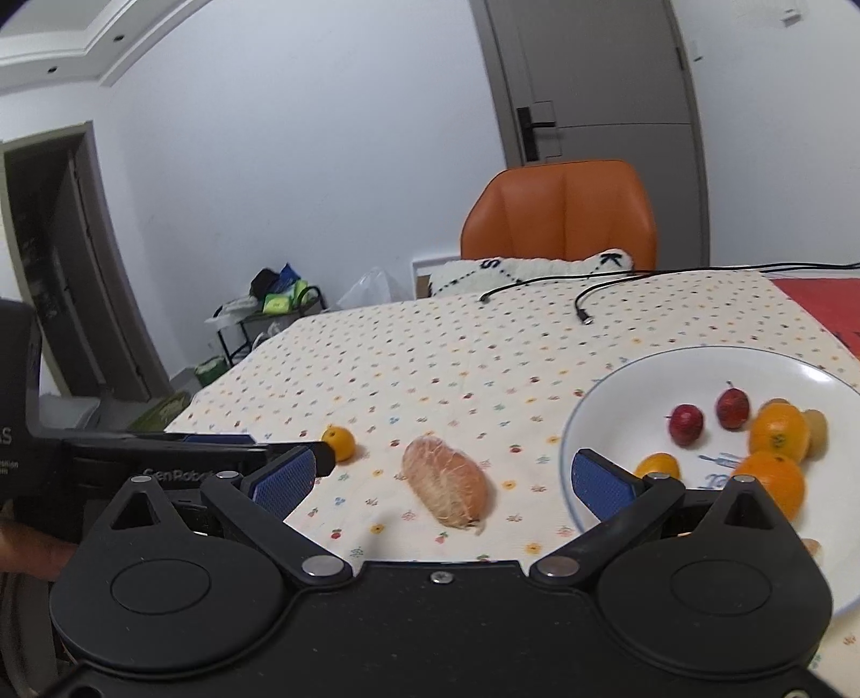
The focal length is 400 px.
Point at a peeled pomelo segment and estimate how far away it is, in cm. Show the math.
Position in the image: (449, 483)
Opposite edges: (424, 505), (474, 461)
Apparent size = √((474 − 424)² + (505 − 461)²) = 67 px
Actual size ≈ 3.9 cm
Depth = focal length × actual size / apparent size = 400 × 3.9 / 67 = 23.3 cm
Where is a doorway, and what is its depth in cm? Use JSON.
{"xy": [97, 340], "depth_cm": 228.5}
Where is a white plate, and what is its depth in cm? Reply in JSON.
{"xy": [619, 420], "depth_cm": 22.1}
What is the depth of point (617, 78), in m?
1.254
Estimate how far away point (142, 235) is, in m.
2.065
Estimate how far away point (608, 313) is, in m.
0.413
